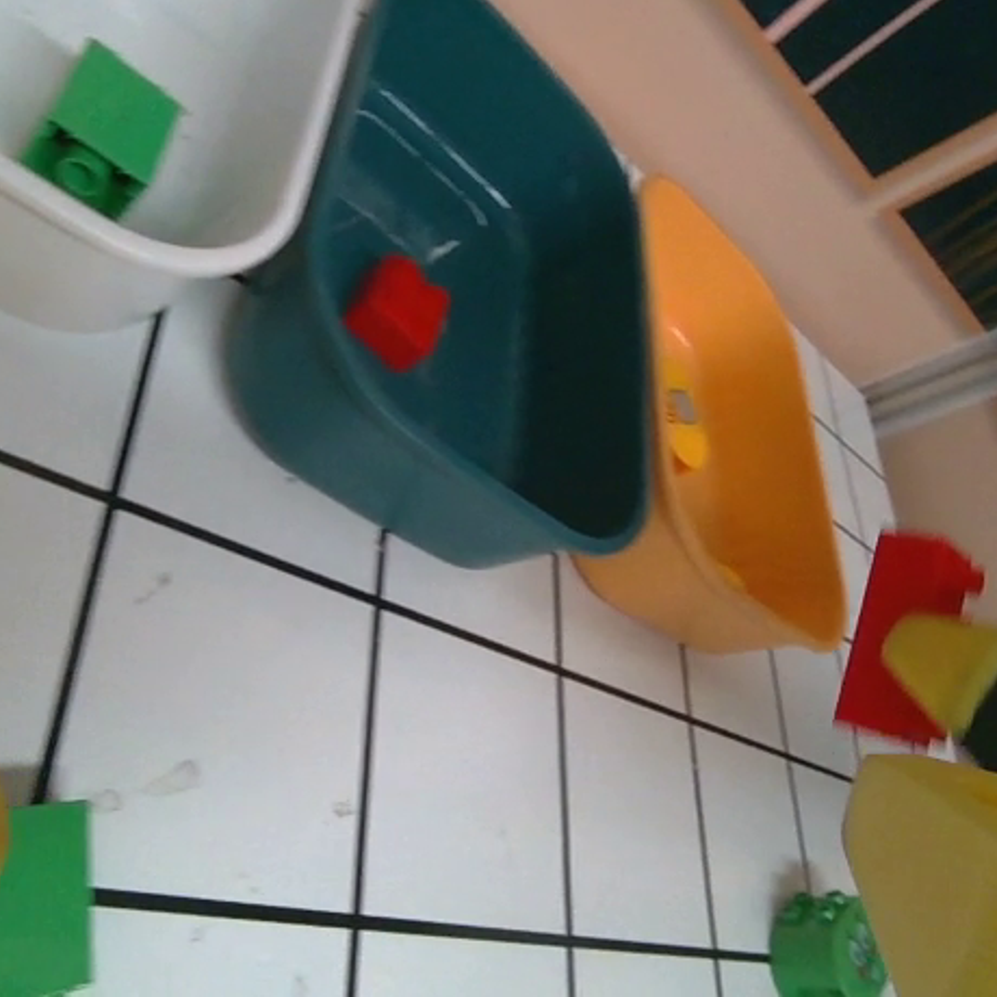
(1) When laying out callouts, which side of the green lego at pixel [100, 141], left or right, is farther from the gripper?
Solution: Left
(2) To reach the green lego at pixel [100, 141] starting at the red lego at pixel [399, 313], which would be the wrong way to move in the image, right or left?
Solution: Right
